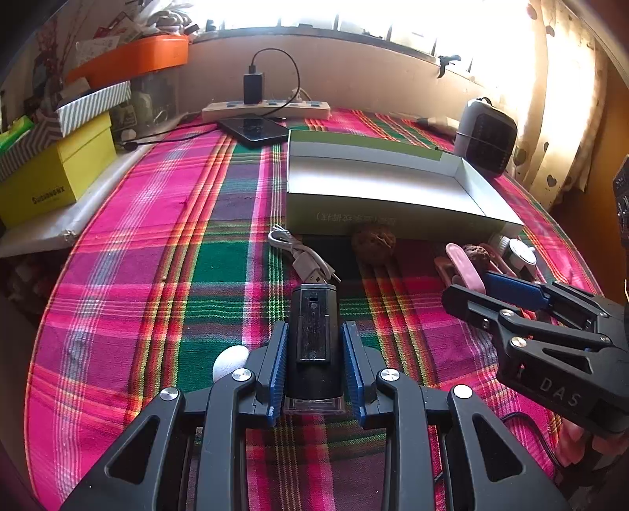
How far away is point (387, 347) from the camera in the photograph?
0.129 meters

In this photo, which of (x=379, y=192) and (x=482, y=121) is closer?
(x=379, y=192)

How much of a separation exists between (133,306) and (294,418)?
4.81 inches

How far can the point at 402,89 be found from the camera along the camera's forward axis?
19.59 inches

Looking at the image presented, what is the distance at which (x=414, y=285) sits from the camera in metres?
0.161

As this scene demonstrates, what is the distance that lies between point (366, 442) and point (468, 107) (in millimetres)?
457

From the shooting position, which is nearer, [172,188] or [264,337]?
[264,337]

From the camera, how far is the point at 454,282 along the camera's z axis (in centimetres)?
15.4

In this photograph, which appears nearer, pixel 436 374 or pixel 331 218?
pixel 436 374

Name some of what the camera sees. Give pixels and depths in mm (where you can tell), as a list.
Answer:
- phone [253, 130]: 311 mm
- power strip [267, 107]: 384 mm
- USB cable [302, 259]

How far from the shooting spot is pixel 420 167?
286 millimetres

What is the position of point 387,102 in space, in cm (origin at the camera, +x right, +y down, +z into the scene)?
(20.0, -44.9, 52.9)

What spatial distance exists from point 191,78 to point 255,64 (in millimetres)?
166

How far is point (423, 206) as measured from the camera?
0.536 ft

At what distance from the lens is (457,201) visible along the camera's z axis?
25.2 centimetres

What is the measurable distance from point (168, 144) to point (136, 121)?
0.551 ft

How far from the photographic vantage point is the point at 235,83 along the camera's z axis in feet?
1.467

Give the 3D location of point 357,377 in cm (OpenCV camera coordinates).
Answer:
(1.5, 3.9, 7.8)
